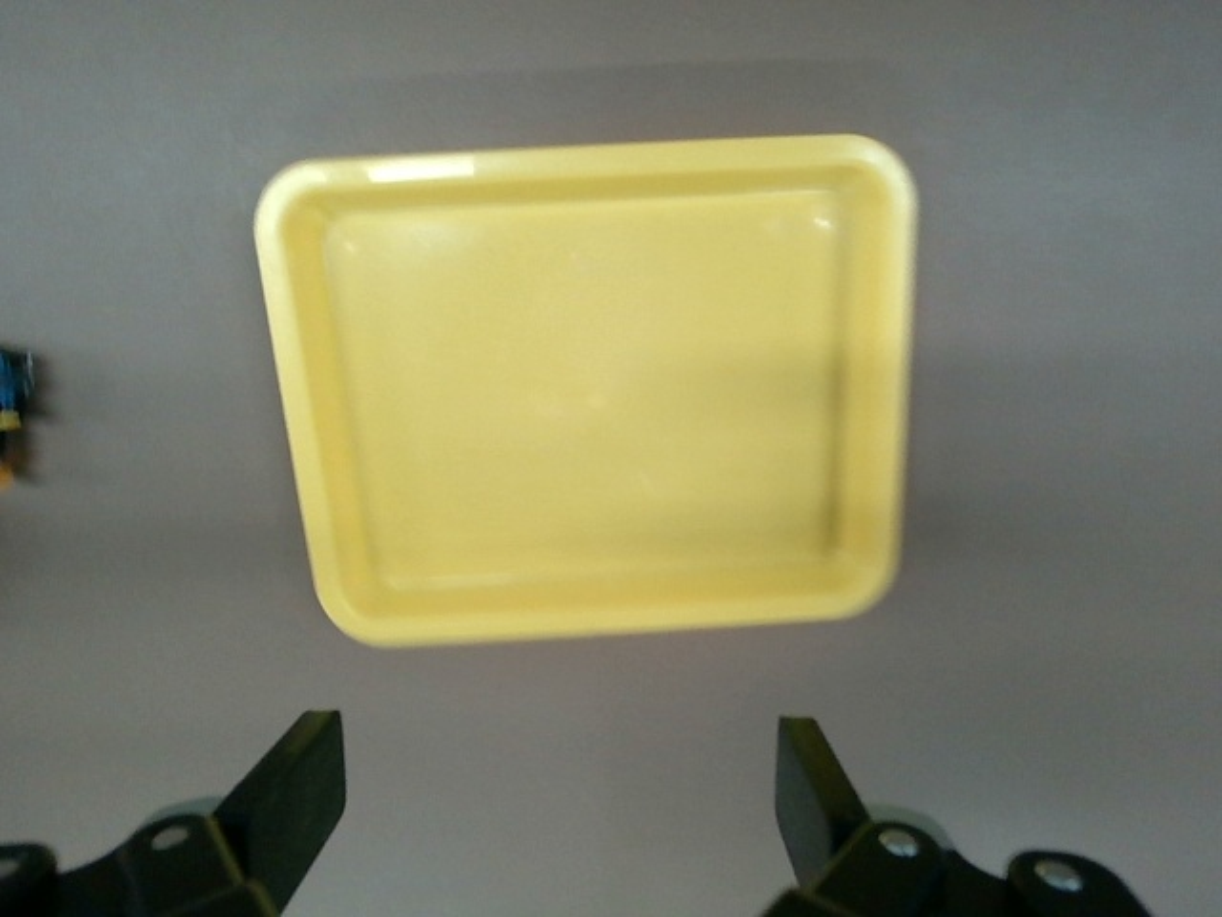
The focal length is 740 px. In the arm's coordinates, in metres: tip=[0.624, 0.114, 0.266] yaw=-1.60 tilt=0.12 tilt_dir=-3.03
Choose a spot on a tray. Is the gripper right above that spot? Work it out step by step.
Tray: pixel (596, 381)
Spot straight below the gripper: (583, 452)
Error right in the picture: about 0.008 m
Error up in the picture: about 0.042 m
Picture right, in the arm's axes = (cos(yaw), sin(yaw)) = (cos(-1.60), sin(-1.60)) = (-0.029, -1.000)
Picture up, in the arm's axes = (-sin(yaw), cos(yaw)) = (1.000, -0.029)
Move = error right * picture right + error up * picture up = 0.008 * (-0.029, -1.000) + 0.042 * (1.000, -0.029) = (0.042, -0.009) m
Target = tip + move = (0.624, 0.114) + (0.042, -0.009) = (0.666, 0.105) m
Length of the move = sqrt(0.042^2 + (-0.009)^2) = 0.043 m
Lined up (within 0.02 m)? 0.043 >= 0.02, so no
